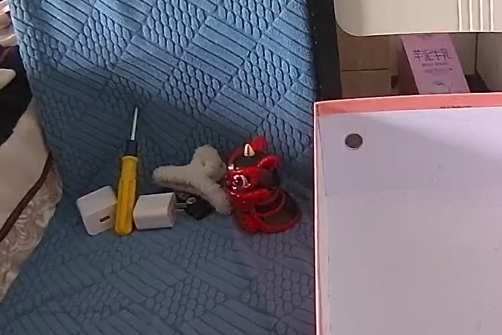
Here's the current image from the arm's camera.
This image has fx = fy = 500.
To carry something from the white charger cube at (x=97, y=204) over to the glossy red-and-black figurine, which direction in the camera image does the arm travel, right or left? right
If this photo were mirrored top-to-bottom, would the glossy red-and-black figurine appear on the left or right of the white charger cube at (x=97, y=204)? right
